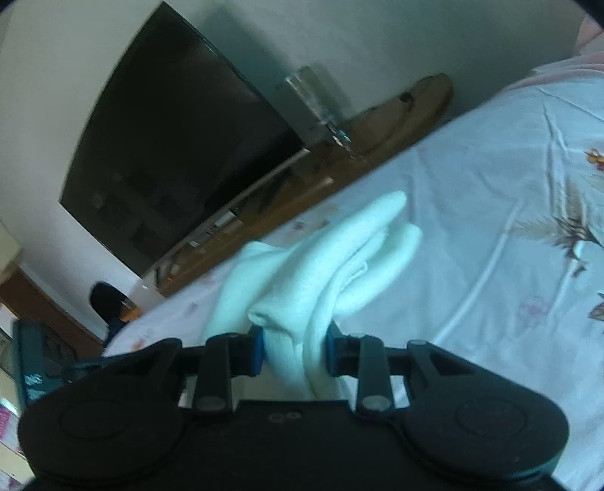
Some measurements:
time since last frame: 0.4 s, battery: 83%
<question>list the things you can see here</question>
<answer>a black gripper, a pale mint cloth, a patterned bed sheet, a dark tv, a wooden shelf and a clear glass-looking item.</answer>
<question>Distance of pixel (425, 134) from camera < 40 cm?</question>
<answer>No.</answer>
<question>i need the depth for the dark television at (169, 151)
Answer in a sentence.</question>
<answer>In this image, the depth of the dark television at (169, 151) is roughly 85.9 cm.</answer>
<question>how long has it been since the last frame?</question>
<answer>0.4 s</answer>
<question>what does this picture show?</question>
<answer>a black gripper is holding a pale mint-colored cloth over a bed, with a big dark tv in the background.</answer>
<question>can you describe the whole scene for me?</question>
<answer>the view is tilted and looks across a bed with a light patterned sheet, where a black gripper has a bunched-up pale mint cloth between its jaws. behind the bed, a large switched-off tv sits on a wooden shelf against a plain wall. there's also a clear glass-looking item on the shelf near the tv.</answer>
